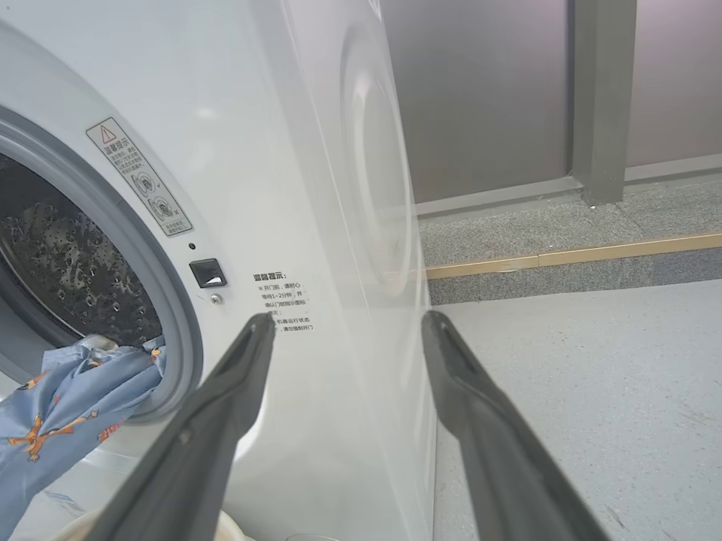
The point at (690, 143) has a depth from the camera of 37.4 in.
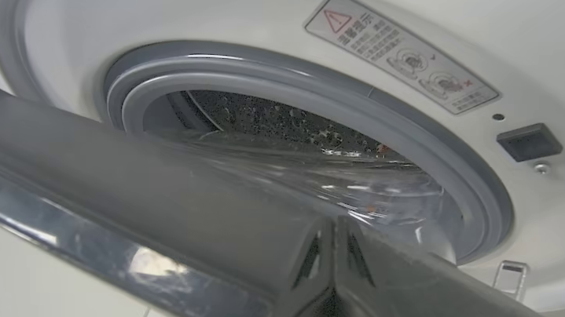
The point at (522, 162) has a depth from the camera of 7.1 in.
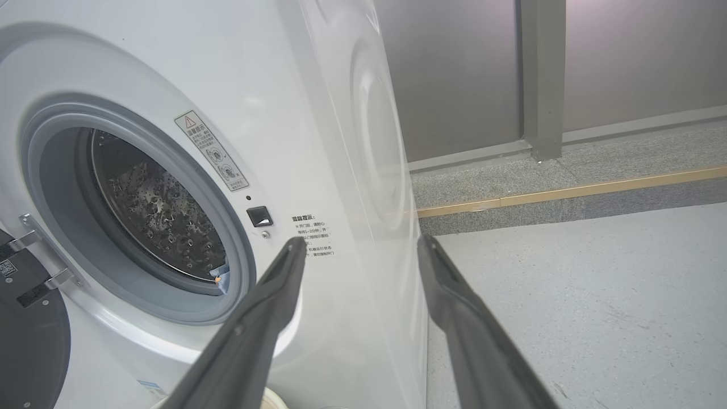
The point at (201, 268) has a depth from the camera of 19.7 in.
